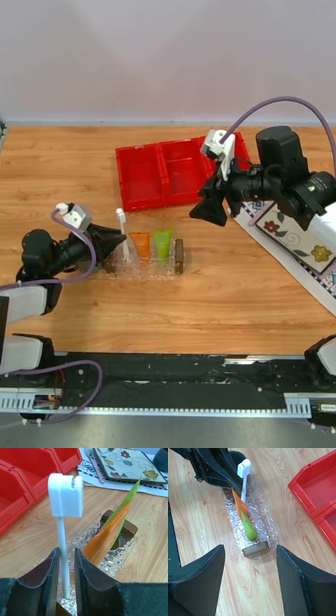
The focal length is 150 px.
Q: Left/right offset of the lime green toothpaste located at <127, 497> with respect to the end effector (centimeters)? A rough figure will do.
A: That's 7cm to the right.
Q: Which direction and how far sideways to align the fingertips with the orange toothpaste located at <104, 539> (centimeters)? A rough figure will do.
A: 4cm to the right, approximately.
Q: What is the remaining forward travel for the fingers to reach the lime green toothpaste located at <127, 497> (centimeters)? A rough figure will do.
A: 6cm.
